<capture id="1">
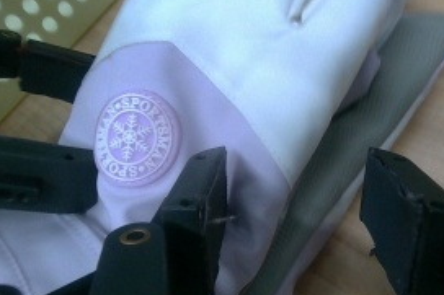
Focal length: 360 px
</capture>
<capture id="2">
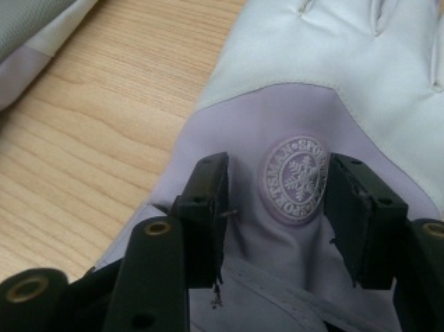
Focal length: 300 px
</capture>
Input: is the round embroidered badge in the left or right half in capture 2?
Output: Right
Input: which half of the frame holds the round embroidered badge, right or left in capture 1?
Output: Left
